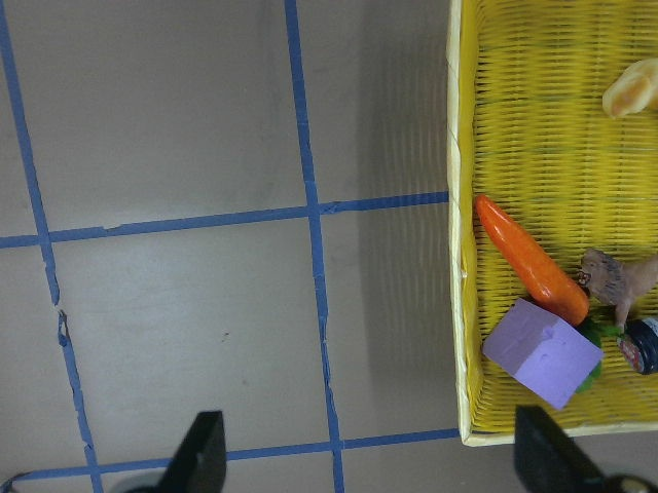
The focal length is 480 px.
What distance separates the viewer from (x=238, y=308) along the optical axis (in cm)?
44.8

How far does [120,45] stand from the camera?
0.400 meters

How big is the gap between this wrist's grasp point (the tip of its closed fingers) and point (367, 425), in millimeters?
338

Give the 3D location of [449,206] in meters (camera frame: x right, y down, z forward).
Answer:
(0.091, -0.031, 0.365)

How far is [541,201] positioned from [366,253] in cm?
16.3

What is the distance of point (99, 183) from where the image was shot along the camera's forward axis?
0.422 metres

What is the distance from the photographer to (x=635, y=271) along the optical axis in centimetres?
42.2

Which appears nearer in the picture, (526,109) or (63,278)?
(526,109)

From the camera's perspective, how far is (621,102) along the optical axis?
1.277 feet

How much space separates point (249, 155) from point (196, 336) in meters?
0.177

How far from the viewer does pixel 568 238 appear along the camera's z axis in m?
0.436

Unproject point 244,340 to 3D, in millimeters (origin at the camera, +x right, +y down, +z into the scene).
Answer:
(-82, 89, 455)

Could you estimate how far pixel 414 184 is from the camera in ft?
1.407

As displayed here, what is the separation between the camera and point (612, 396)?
0.434m

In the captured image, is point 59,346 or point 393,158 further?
point 59,346

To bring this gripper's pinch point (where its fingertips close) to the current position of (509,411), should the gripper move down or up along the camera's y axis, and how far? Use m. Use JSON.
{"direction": "down", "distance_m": 0.088}

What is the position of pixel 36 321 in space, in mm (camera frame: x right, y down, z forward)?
(-275, 70, 447)

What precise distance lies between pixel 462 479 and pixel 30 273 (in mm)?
467

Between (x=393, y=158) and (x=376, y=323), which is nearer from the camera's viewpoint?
(x=393, y=158)

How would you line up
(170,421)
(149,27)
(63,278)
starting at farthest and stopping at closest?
(170,421) → (63,278) → (149,27)

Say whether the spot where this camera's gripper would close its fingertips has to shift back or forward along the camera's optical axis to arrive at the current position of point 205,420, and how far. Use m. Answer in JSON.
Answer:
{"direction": "back", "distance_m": 0.023}

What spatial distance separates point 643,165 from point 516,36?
0.530ft

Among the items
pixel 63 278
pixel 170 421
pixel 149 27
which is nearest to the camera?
pixel 149 27

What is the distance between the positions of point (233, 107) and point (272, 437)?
1.043ft

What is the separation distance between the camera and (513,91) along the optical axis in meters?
0.409

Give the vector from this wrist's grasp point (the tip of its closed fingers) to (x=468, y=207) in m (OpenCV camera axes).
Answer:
(0.103, -0.091, 0.237)

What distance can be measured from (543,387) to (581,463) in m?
0.316
